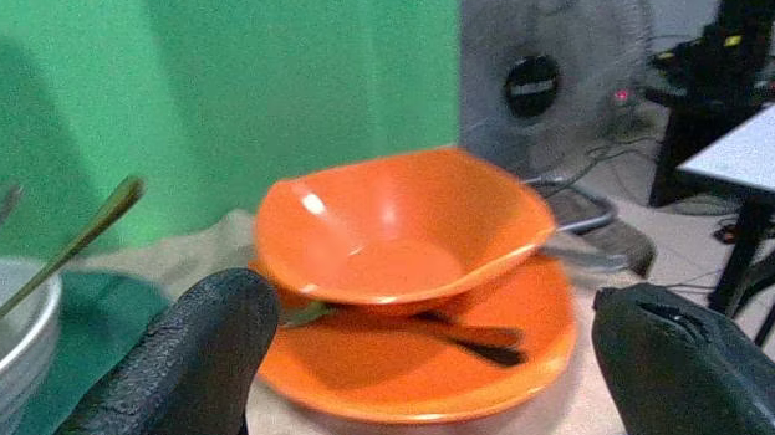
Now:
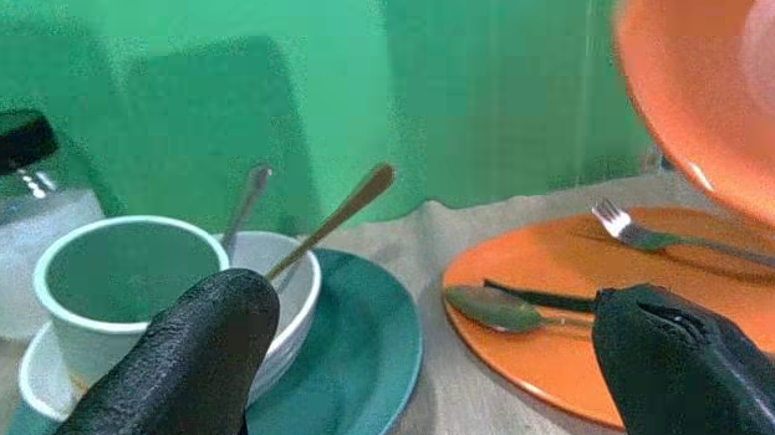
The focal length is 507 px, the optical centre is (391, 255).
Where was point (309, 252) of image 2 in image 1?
[50, 279]
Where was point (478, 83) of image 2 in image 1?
[265, 89]
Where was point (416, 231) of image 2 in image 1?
[215, 243]
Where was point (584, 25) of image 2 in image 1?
[363, 30]
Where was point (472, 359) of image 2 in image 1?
hidden
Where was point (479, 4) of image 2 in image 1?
[254, 8]
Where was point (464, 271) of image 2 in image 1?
hidden
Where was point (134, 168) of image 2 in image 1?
out of view
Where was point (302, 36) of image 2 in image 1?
[56, 40]
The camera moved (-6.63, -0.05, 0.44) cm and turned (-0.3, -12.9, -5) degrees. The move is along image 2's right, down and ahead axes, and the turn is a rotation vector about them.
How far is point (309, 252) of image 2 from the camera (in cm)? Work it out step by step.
Same point in image 1: (50, 279)
Lens distortion: small
Corrected for the turn = (50, 279) rotated by (0.3, 12.9, 5) degrees = (195, 252)
Disparity in x = 195 - 309 = -114 px
Pixels from centre = 195 - 391 = -196 px
Depth = (focal length * move right - pixels from centre * move ahead) / disparity = (507 * (-6.63) - (-196) * 0.44) / (-114) = (-3361.41 - (-86.24)) / (-114) = -3275.17 / (-114) = 28.7 cm
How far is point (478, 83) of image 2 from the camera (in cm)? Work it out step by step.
Same point in image 1: (265, 89)
Lens distortion: small
Corrected for the turn = (265, 89) rotated by (0.3, 12.9, 5) degrees = (396, 85)
Disparity in x = 396 - 478 = -82 px
Pixels from centre = 396 - 391 = 5 px
Depth = (focal length * move right - pixels from centre * move ahead) / disparity = (507 * (-6.63) - 5 * 0.44) / (-82) = (-3361.41 - 2.2) / (-82) = -3363.61 / (-82) = 41.0 cm
